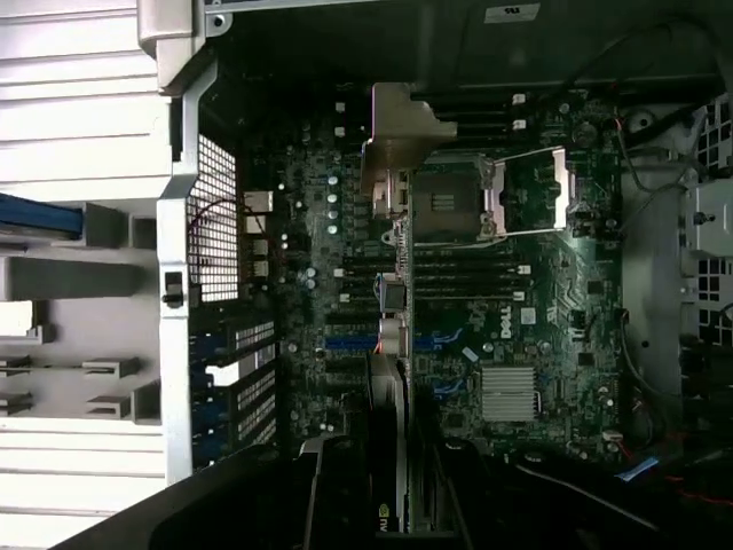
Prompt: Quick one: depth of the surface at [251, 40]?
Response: 27.8 centimetres.

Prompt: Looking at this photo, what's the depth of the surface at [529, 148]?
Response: 36.9 centimetres.

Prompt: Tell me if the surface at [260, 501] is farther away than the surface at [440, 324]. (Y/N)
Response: N.

